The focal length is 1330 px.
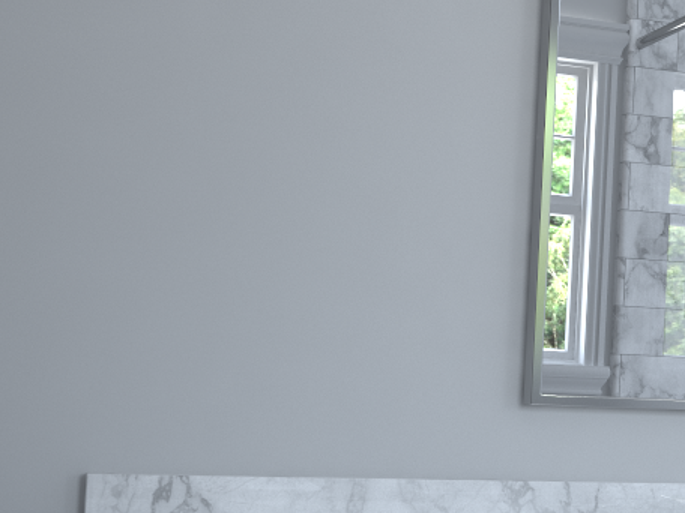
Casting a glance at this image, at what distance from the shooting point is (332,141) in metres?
1.92

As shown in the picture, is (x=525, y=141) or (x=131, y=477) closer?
(x=131, y=477)

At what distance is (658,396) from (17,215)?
3.12 ft

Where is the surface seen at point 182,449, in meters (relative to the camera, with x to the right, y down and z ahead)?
(-0.22, 0.27, 1.86)

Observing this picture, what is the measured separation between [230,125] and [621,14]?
61cm

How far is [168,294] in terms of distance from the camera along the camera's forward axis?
1.86 m

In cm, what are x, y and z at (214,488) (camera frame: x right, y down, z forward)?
(-17, 32, 184)

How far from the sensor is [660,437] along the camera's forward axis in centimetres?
200

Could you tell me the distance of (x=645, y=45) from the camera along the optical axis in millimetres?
1993

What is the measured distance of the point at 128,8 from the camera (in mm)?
1871

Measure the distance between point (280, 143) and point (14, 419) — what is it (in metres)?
0.52

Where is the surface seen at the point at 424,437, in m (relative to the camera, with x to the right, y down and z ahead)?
(0.12, 0.26, 1.92)

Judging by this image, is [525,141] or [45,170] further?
[525,141]

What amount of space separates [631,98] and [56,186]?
0.84 m

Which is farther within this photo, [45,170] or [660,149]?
[660,149]

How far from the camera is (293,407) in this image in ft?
6.19

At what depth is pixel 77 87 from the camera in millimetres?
1852

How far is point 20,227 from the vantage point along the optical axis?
1.83 m

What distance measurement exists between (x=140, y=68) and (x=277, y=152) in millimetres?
214

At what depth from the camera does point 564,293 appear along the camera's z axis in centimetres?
195

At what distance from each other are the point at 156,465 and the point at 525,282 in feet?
1.93
